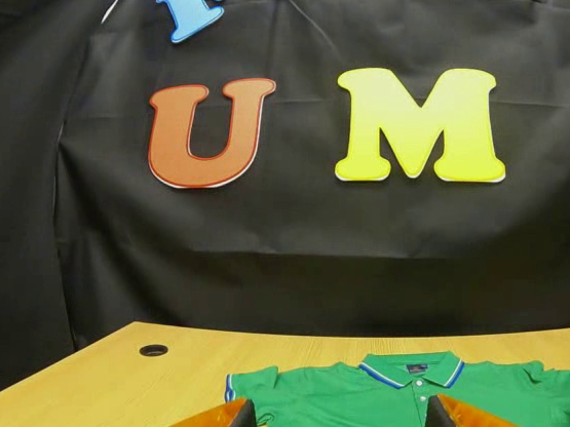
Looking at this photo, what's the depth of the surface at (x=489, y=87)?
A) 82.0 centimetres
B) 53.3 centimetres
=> B)
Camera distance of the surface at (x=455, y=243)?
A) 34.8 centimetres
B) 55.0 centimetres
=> B)
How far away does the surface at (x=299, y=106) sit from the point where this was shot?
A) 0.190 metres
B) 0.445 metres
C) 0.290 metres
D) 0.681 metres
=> D)
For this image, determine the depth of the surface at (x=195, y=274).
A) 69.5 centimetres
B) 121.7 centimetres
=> A)
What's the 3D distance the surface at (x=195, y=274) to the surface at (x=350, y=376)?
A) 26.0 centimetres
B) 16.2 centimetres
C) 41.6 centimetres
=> C)
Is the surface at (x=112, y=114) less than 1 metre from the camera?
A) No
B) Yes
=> B)
